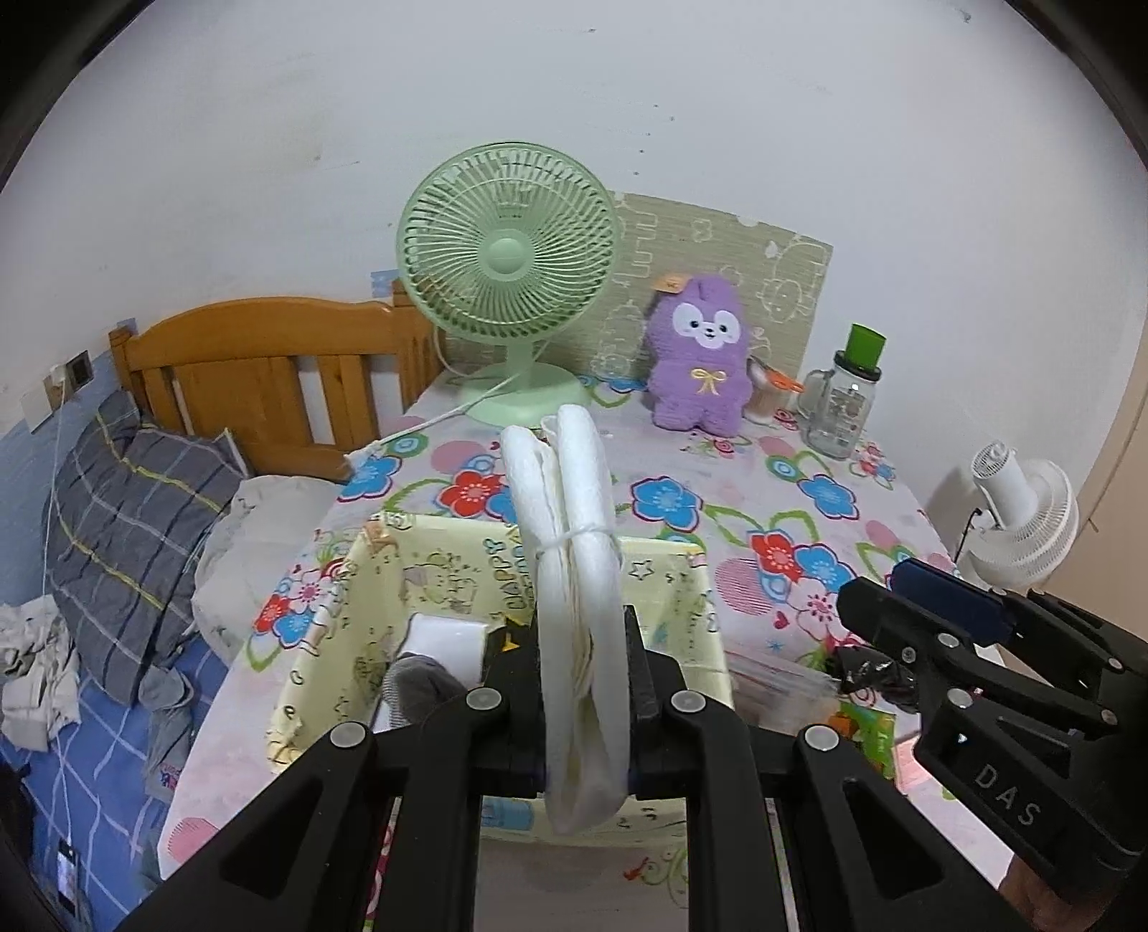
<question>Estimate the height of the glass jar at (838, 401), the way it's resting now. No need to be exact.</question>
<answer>133 mm</answer>
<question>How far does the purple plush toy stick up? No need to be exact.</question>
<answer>167 mm</answer>
